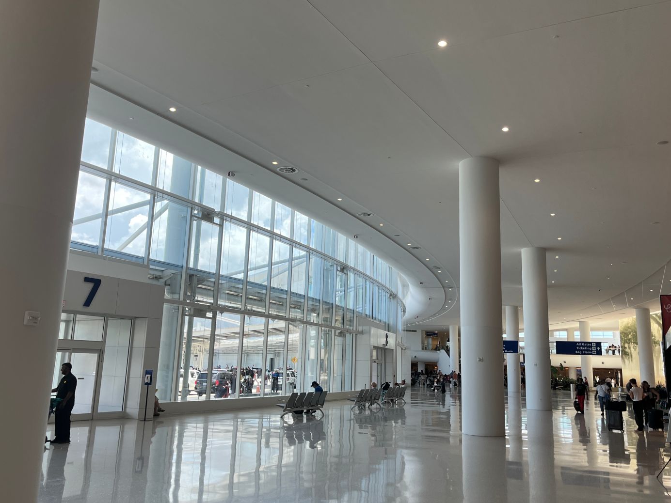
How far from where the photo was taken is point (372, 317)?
31.3 metres

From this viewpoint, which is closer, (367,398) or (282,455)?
(282,455)

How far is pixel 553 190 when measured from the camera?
1422cm

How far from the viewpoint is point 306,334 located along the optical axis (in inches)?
912

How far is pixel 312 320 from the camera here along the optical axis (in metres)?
23.6

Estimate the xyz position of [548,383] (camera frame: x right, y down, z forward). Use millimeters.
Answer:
(7933, 4900, 20186)

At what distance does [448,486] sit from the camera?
6.41 m

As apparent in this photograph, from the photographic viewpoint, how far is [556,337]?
67902 millimetres

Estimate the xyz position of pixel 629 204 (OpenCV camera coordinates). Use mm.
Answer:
(8239, -1313, 15199)

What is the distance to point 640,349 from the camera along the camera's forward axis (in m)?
37.7

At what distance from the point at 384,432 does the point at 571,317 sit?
3981cm

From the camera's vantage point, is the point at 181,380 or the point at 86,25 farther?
the point at 181,380

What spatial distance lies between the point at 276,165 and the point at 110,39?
5437mm

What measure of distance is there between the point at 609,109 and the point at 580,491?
6595 mm

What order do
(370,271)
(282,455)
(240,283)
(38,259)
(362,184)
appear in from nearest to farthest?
(38,259)
(282,455)
(362,184)
(240,283)
(370,271)

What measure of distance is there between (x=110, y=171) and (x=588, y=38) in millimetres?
11748

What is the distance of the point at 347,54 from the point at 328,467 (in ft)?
19.6

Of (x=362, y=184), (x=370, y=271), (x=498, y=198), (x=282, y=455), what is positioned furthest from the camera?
(x=370, y=271)

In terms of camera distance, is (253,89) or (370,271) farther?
(370,271)

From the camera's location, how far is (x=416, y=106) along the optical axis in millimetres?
9770

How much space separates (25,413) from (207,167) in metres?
10.7

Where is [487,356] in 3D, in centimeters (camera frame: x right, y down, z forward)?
(315, 219, 1127)

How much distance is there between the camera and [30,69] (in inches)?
154
